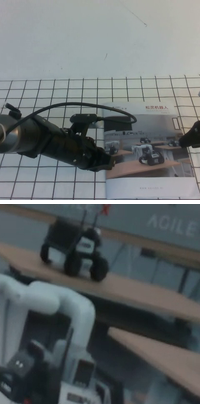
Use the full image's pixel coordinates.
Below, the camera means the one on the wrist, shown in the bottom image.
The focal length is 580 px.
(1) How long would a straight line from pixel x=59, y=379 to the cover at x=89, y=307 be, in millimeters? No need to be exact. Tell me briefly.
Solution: Around 28 millimeters.
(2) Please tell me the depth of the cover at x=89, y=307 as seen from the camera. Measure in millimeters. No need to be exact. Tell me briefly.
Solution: The cover at x=89, y=307 sits about 197 millimeters away.
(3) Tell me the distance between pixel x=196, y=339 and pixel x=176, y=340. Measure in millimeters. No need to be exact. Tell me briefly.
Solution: About 7 millimeters, straight-line.
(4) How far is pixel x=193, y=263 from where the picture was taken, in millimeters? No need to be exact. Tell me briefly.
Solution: I'd say 180 millimeters.
